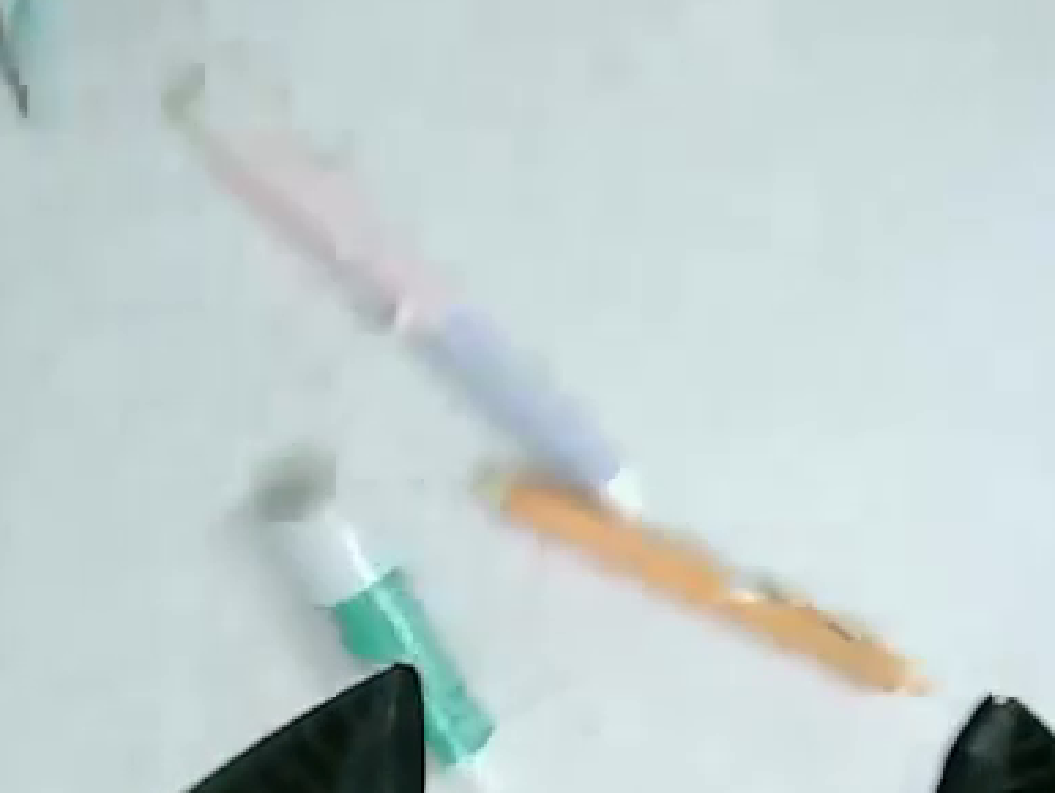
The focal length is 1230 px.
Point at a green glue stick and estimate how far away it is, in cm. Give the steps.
Location: (373, 605)
Edge pixels: (278, 466), (469, 759)
Span in pixels = sqrt((469 - 278)**2 + (759 - 466)**2) = 350 px
Real span ~ 8.4 cm
Depth = focal length * real span / span in pixels = 1230 * 8.4 / 350 = 29.5 cm
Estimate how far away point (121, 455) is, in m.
0.261
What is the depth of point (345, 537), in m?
0.282
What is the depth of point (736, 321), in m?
0.314
